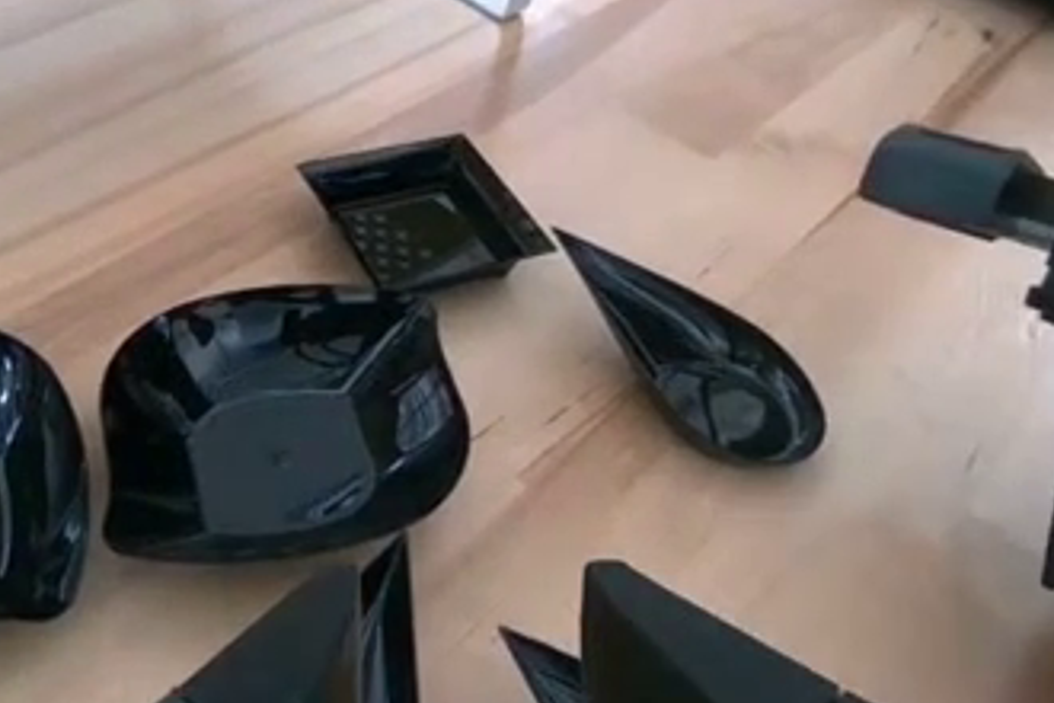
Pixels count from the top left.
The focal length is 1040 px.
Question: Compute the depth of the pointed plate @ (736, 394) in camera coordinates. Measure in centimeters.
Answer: 30.3 cm, roughly.

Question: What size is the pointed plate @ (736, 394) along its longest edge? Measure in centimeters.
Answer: Somewhere around 7.7 cm.

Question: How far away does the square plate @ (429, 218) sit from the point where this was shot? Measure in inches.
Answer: It's about 13.4 in away.

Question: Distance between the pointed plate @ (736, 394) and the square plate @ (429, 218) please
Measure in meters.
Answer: 0.113 m

